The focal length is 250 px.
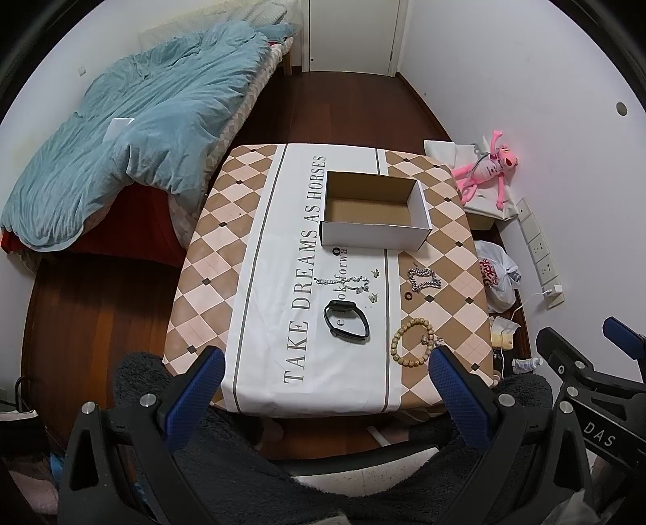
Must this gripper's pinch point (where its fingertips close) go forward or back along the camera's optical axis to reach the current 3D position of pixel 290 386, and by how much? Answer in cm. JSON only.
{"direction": "forward", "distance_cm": 19.9}

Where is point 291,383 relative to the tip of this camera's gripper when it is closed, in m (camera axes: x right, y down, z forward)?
(-0.046, 0.121, 0.201)

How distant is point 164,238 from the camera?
0.568 metres

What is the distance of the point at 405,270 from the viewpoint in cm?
41.4

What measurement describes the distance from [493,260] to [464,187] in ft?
1.054

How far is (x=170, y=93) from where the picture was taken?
577mm

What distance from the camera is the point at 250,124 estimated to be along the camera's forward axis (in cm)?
134.1

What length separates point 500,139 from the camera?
0.761 m

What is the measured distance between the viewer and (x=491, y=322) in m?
0.730

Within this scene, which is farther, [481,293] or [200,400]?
[481,293]

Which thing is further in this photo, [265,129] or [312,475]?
[265,129]

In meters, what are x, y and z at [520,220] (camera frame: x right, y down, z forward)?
(0.793, -0.220, 0.750)

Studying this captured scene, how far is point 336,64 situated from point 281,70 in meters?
0.548

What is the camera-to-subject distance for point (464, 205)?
80.1 centimetres

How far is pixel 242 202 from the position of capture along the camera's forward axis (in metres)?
0.472

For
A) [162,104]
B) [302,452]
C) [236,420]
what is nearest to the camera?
[236,420]

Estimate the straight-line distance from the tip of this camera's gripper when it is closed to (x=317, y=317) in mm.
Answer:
247

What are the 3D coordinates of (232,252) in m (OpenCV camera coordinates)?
(-0.164, -0.040, 0.421)

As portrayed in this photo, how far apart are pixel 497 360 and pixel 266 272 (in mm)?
852

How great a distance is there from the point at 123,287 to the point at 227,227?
2.669ft

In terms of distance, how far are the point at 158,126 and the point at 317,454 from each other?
978 mm

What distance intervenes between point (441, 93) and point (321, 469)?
1.898 meters

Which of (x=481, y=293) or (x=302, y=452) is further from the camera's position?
(x=302, y=452)

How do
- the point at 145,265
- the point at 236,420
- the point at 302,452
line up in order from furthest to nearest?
the point at 145,265 → the point at 302,452 → the point at 236,420

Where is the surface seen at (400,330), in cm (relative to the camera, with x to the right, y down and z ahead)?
(11.8, 8.6, 36.1)

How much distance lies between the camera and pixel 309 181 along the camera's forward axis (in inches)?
19.72

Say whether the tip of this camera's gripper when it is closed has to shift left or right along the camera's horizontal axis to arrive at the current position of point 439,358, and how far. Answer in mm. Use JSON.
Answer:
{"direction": "right", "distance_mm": 53}
